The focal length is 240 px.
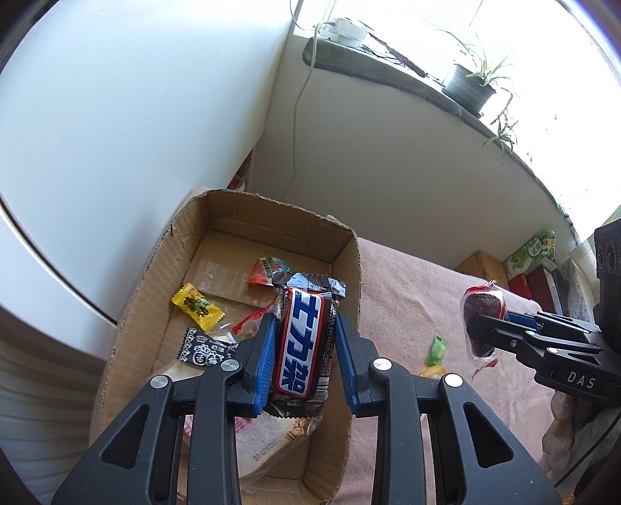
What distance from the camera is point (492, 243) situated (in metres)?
0.794

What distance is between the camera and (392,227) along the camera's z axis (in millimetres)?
826

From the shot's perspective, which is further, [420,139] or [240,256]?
[420,139]

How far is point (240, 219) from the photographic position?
252 mm

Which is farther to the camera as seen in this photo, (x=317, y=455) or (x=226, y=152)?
(x=226, y=152)

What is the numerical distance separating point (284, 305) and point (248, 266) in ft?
0.478

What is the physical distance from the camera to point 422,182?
2.163 feet

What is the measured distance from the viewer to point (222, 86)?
258 millimetres

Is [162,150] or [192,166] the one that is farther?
[192,166]

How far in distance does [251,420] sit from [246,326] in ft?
0.286

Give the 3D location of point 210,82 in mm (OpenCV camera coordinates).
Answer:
(-120, -220, 223)

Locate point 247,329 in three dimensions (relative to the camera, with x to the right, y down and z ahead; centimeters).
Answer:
(-5.2, 6.3, 20.3)

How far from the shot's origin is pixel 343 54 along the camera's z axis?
1.344 ft

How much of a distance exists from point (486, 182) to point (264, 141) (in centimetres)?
72.7

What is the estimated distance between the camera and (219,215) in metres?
0.250

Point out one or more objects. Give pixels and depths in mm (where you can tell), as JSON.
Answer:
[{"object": "chocolate bar", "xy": [304, 342], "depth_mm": 110}, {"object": "cardboard box", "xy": [351, 295]}]

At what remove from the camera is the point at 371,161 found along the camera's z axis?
0.638 meters

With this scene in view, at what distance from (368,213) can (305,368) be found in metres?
0.750
